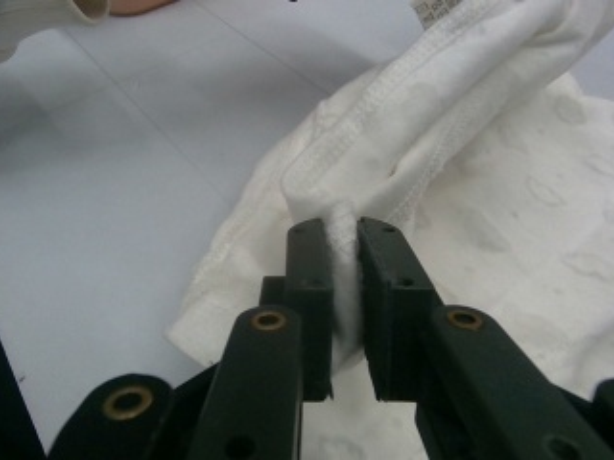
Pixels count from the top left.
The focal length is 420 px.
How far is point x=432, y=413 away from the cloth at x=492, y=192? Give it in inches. Close to 5.7 in.
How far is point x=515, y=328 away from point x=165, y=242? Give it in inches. Close to 5.9 in.
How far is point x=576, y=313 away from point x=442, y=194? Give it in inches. Close to 2.8 in.
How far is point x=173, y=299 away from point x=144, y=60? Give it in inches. Close to 7.1 in.
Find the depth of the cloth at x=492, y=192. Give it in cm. Roughly 19.1 cm.
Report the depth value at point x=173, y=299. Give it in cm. Point x=173, y=299 sits about 17.3 cm away.
